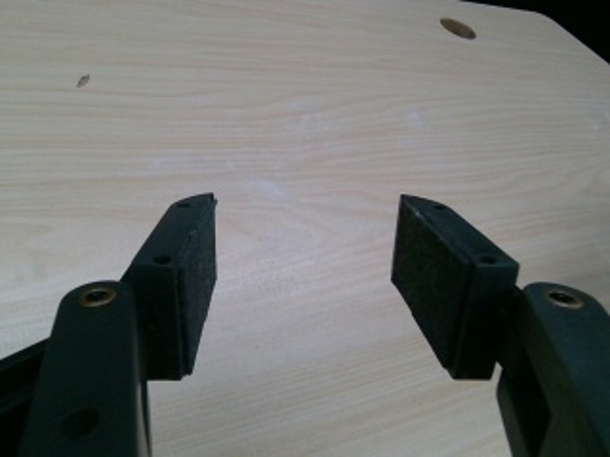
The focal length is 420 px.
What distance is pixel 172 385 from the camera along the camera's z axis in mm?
176

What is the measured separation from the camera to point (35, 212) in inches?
8.02

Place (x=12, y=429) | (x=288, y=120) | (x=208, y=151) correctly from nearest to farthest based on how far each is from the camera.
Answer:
(x=12, y=429)
(x=208, y=151)
(x=288, y=120)

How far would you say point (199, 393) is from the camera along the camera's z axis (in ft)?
0.581

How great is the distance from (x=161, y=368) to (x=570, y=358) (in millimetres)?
71

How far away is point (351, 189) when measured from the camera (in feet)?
0.940

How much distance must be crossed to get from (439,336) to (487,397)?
0.515ft

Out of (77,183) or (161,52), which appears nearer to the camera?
(77,183)

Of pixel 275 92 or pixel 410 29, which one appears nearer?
pixel 275 92

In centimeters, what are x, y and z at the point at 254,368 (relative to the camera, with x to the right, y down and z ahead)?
(-2.4, 6.5, 19.1)

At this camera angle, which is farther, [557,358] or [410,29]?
[410,29]

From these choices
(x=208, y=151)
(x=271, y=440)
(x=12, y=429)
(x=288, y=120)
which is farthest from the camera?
(x=288, y=120)

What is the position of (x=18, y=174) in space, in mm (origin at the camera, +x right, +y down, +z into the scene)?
(-156, -29, 214)

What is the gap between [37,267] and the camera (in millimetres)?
188

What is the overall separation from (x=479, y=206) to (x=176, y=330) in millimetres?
286

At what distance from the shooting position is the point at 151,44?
31.9cm

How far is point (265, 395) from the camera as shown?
18.5cm

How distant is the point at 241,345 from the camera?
0.643ft

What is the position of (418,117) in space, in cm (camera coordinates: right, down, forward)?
(9.9, -9.8, 37.0)

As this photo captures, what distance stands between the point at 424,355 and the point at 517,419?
0.158 metres

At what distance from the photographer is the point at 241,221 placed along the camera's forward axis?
0.240 m

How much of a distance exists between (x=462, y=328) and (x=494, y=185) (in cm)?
28.6

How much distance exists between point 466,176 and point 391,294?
14.6 centimetres
